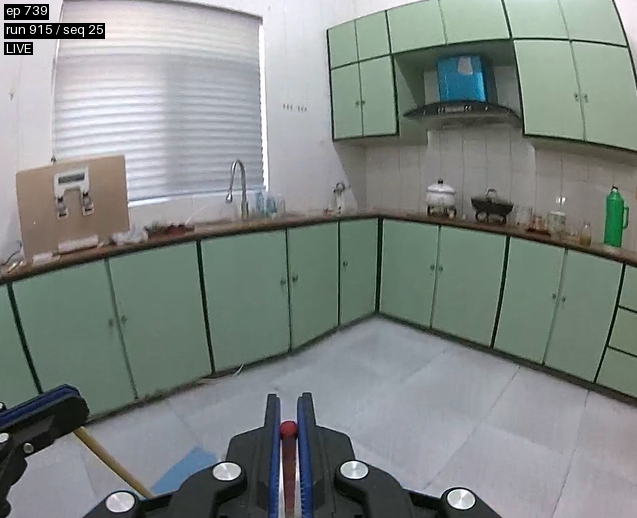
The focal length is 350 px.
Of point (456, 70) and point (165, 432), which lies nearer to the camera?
That's point (165, 432).
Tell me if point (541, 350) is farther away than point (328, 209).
No.
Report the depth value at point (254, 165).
Roughly 2.32 meters.
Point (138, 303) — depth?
About 1.34 meters from the camera.
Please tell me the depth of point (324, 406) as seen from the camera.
Roughly 1.48 meters.
